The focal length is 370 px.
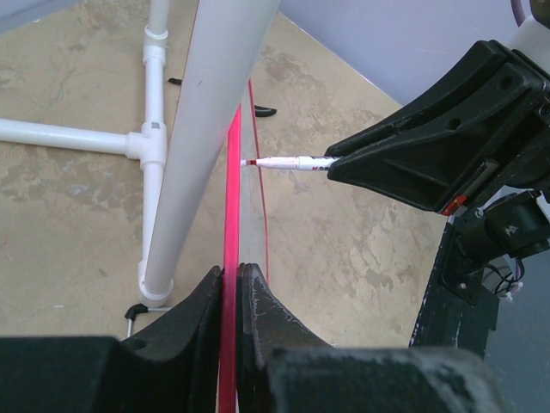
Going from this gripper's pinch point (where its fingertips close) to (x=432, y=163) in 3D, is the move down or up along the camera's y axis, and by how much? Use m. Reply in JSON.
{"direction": "up", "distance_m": 0.053}

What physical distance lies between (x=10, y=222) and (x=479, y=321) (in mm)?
646

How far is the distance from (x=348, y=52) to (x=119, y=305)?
70.6 cm

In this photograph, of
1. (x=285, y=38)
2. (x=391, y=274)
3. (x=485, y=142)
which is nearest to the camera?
(x=485, y=142)

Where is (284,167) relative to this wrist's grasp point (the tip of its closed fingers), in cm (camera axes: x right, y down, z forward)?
(2.2, -5.2, 10.6)

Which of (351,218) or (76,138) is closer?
(76,138)

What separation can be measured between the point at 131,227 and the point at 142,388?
0.419 metres

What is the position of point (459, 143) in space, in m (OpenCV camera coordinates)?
(0.114, -0.039, 0.233)

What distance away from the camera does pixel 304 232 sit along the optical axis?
52.9cm

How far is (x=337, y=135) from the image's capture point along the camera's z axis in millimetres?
658

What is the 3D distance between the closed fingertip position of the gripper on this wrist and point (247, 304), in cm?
4.8

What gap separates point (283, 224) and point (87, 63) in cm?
36.5

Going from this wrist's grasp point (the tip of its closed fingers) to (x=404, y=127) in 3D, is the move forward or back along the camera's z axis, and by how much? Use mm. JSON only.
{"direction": "forward", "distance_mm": 105}

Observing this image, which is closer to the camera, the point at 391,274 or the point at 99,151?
the point at 99,151

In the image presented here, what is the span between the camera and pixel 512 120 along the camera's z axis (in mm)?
216

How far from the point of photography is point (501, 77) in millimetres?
212

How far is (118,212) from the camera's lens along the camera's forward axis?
432 mm

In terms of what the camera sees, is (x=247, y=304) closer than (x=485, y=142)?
Yes

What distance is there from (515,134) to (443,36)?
58.9 cm

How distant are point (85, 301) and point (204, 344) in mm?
360

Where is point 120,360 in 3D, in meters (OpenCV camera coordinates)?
(-0.015, 0.015, 0.034)

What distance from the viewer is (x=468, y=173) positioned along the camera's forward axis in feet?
0.793

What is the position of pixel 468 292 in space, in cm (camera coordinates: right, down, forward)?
(30.2, 13.5, 58.8)

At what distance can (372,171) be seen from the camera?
252 millimetres

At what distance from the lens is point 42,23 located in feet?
1.704

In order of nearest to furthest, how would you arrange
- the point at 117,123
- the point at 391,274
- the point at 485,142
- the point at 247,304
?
the point at 247,304 < the point at 485,142 < the point at 117,123 < the point at 391,274

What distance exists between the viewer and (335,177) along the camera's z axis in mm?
254
